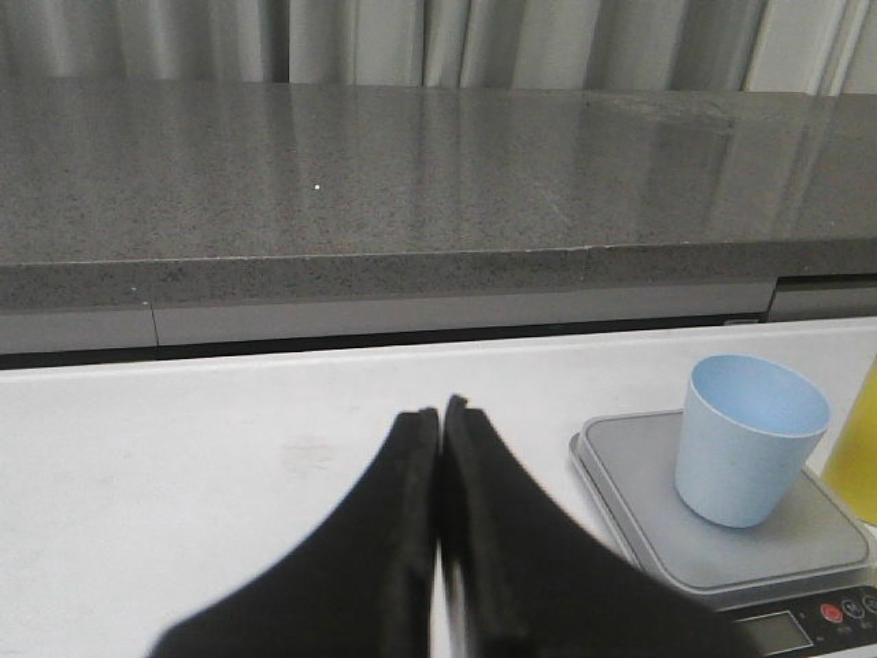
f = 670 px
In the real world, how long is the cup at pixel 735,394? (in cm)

10.0 cm

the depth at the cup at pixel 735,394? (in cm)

40.7 cm

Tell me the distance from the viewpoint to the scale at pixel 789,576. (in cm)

37.4 cm

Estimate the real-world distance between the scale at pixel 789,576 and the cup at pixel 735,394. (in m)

0.103 m

